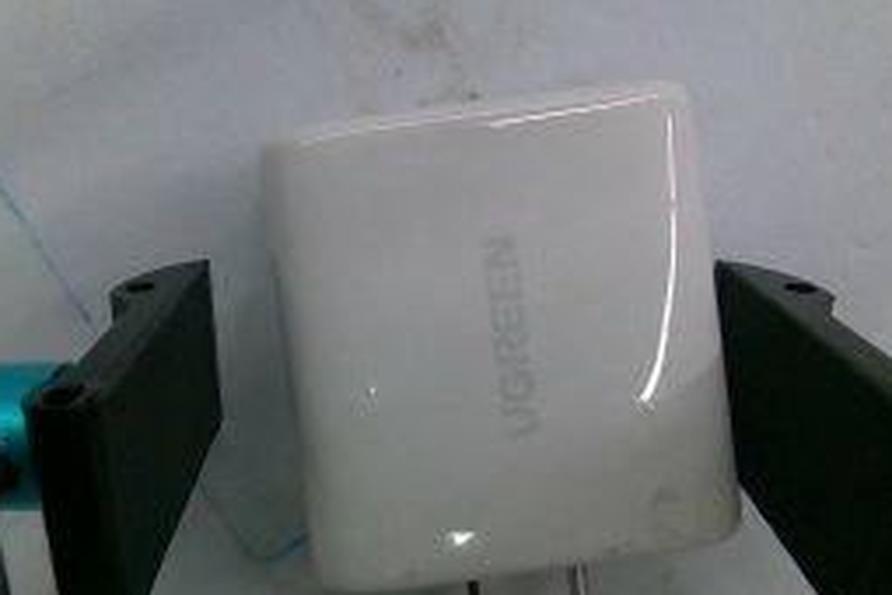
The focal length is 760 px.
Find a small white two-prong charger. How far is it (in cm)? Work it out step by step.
Position in the image: (491, 253)
Edge pixels: (471, 103), (533, 567)
Apparent size = √((533 - 471)² + (567 - 103)²) = 468 px
Actual size ≈ 4.8 cm
Depth = focal length · actual size / apparent size = 760 · 4.8 / 468 = 7.8 cm
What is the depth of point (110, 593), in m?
0.066
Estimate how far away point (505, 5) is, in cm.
10.5
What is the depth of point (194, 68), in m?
0.104
